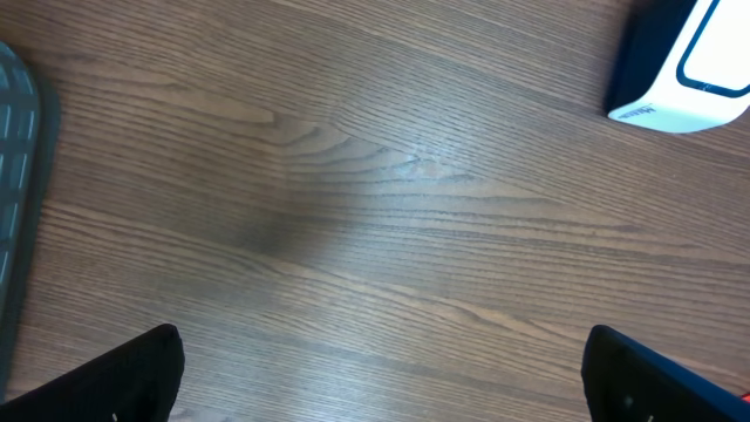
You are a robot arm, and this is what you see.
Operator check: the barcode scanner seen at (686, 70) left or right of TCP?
right
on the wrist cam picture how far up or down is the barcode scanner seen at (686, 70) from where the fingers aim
up 4.1 cm
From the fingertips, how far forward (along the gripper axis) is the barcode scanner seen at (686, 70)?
24.7 cm
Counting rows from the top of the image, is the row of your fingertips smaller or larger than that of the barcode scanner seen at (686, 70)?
larger
